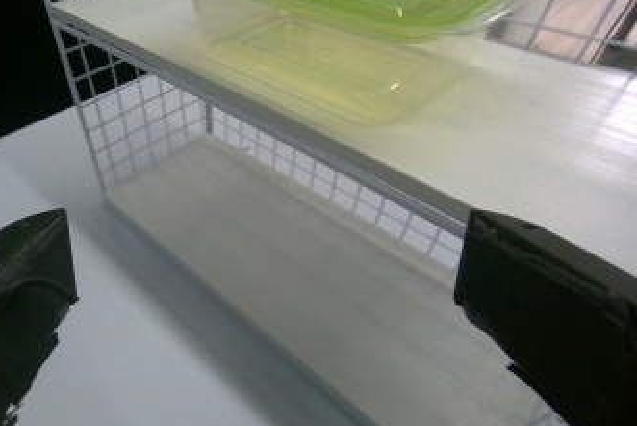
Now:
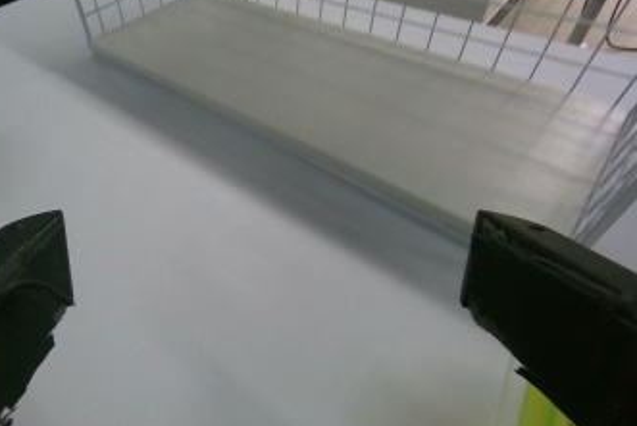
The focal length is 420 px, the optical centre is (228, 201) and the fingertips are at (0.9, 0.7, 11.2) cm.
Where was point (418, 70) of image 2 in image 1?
[393, 265]
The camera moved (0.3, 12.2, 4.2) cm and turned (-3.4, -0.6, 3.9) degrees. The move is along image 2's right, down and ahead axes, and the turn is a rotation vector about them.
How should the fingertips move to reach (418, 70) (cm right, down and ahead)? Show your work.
Match in image 1: (393, 265)
Lens distortion: small
Without the rotation = (393, 265) rotated by (3.4, 0.6, -3.9) degrees = (400, 228)
Disparity in y = 228 - 70 = 158 px
Pixels from centre = 228 - 201 = 27 px
Depth = (focal length * move down - pixels from centre * move ahead) / disparity = (420 * 12.2 - 27 * 4.2) / 158 = (5124 - 113.4) / 158 = 5010.6 / 158 = 31.7 cm
Right of the camera ~ 14.5 cm
Down from the camera ~ -10.0 cm
Offset = (right, down, depth) - fingertips = (14.5, -10.0, 31.7) - (0.9, 0.7, 11.2) = (13.6, -10.7, 20.5) cm
Between the fingers? no
